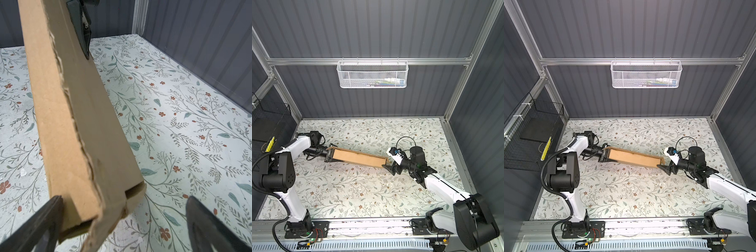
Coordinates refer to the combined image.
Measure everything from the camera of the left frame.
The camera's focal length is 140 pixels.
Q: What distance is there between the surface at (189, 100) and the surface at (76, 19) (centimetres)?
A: 34.9 cm
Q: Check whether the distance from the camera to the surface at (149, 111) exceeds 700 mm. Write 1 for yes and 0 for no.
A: 0
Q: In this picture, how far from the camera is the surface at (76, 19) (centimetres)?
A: 22.6 cm
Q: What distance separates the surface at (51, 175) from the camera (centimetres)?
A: 10.2 cm
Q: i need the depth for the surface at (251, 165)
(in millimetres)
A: 305 mm
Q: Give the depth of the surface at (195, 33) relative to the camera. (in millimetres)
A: 516 mm
